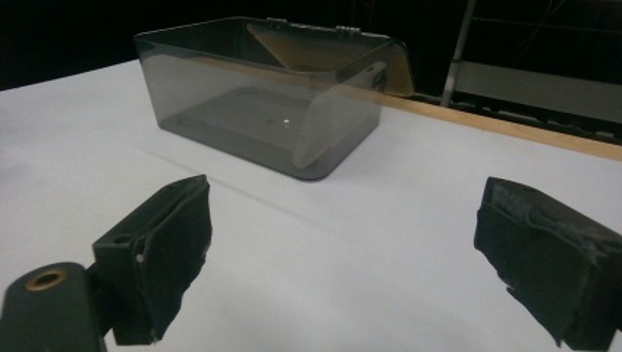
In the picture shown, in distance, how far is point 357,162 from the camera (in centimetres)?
31.5

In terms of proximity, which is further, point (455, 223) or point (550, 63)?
point (550, 63)

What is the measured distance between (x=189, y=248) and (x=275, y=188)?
7.86 inches

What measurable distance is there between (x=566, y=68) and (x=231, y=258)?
1776 millimetres

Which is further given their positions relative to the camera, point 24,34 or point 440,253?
point 24,34

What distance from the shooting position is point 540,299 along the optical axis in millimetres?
70

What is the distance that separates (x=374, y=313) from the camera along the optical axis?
0.18 metres

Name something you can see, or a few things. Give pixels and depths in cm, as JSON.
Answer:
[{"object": "box", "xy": [251, 96], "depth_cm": 26.7}]

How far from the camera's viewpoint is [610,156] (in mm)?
376

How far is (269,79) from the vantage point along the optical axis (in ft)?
0.82

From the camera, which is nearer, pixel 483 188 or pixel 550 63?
pixel 483 188

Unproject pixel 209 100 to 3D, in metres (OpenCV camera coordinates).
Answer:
(-0.094, -0.071, 0.298)

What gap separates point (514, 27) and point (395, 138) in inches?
58.86

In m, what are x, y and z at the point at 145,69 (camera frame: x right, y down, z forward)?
(-0.168, -0.110, 0.325)

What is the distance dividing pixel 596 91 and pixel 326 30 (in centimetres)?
153.7

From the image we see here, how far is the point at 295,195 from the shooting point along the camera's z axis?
0.27m

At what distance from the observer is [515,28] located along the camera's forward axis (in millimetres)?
1428

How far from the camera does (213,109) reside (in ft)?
0.99
